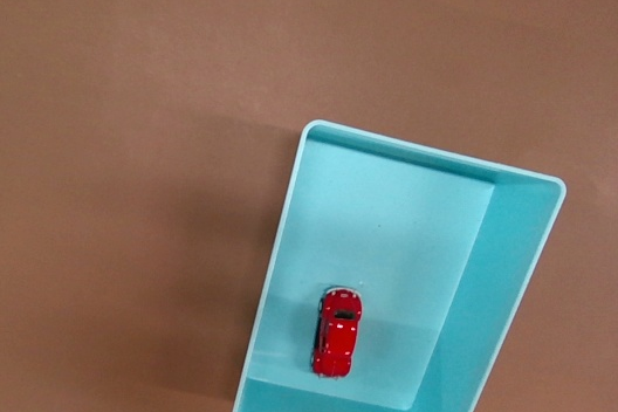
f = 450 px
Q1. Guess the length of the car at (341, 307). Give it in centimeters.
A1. Best guess, 10.5 cm.

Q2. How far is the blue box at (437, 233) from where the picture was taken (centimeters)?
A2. The depth is 50.6 cm.

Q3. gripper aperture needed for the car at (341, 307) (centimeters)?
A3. I'd put it at 4.4 cm.

